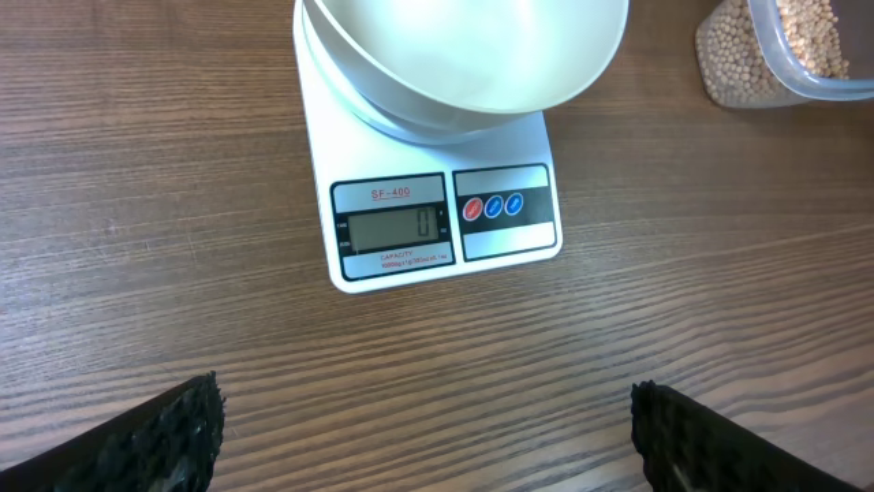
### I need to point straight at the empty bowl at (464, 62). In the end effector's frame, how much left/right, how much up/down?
Right by 0.016 meters, then up by 0.055 meters

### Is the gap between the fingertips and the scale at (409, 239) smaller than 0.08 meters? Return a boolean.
False

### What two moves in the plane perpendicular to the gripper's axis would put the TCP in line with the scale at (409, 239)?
Left by 0.016 meters, then down by 0.037 meters

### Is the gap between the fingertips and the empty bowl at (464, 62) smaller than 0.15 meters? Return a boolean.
False

